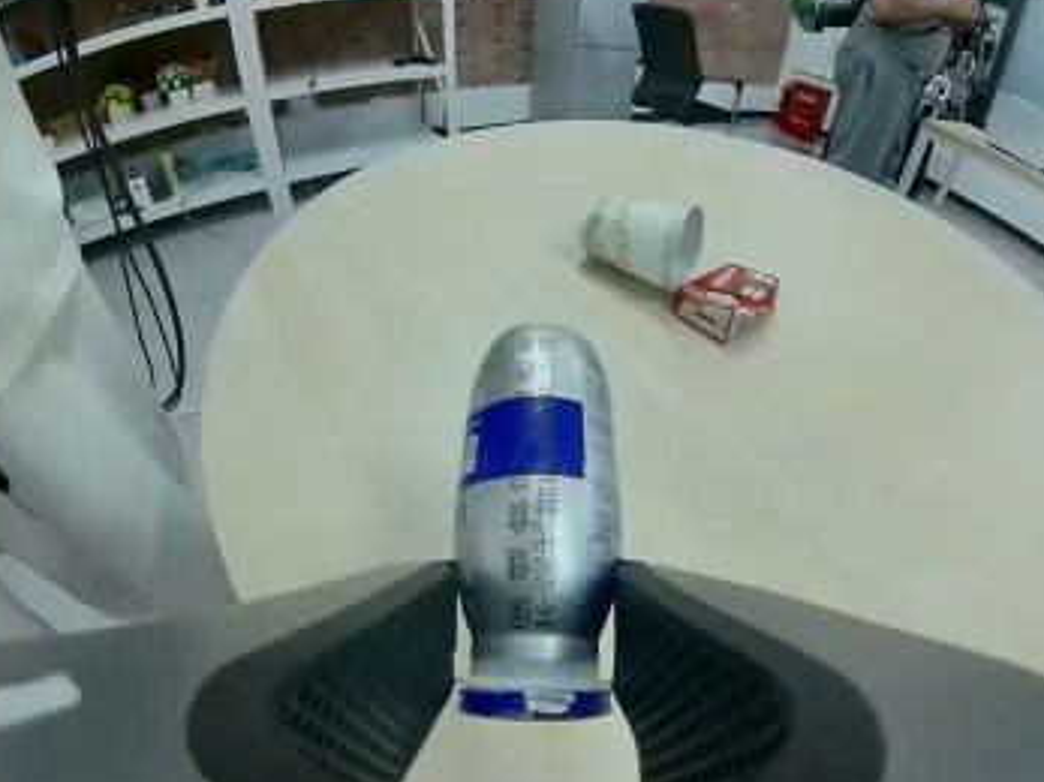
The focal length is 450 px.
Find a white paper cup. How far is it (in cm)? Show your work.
Location: (636, 239)
Edge pixels: (639, 278), (646, 204)
Span in pixels = sqrt((646 - 639)^2 + (278 - 204)^2) = 74 px
Real span: about 6.1 cm
Depth = focal length * real span / span in pixels = 450 * 6.1 / 74 = 37.1 cm
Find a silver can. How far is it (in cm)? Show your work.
Location: (534, 533)
Edge pixels: (455, 521), (618, 521)
Span in pixels = 618 - 455 = 163 px
Real span: about 4.3 cm
Depth = focal length * real span / span in pixels = 450 * 4.3 / 163 = 11.9 cm
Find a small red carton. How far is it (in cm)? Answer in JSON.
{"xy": [723, 302], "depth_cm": 34.0}
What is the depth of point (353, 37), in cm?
227.7
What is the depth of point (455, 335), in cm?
32.9
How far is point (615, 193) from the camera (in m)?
0.54
